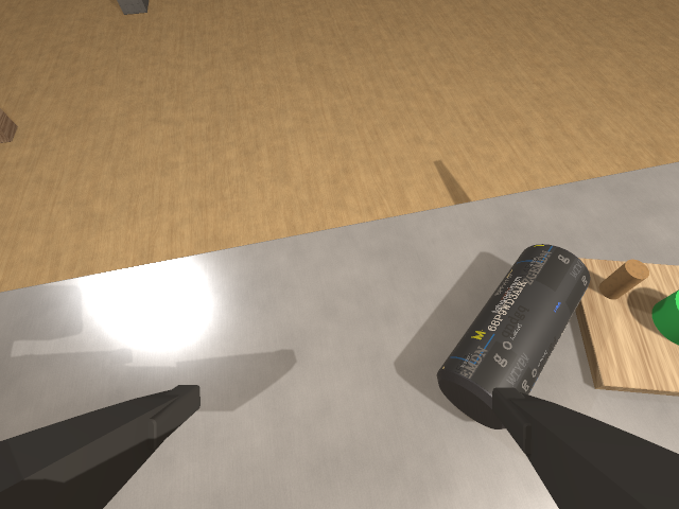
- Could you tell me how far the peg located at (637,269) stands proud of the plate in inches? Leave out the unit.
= 1.4
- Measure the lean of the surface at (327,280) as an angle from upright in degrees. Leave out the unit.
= 90
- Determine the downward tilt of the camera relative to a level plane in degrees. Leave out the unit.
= 57
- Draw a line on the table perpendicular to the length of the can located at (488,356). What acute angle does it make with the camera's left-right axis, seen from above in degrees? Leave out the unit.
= 46
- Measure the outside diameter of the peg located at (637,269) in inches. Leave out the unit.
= 0.7
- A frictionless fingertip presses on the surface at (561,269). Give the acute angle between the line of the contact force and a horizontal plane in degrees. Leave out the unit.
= 86
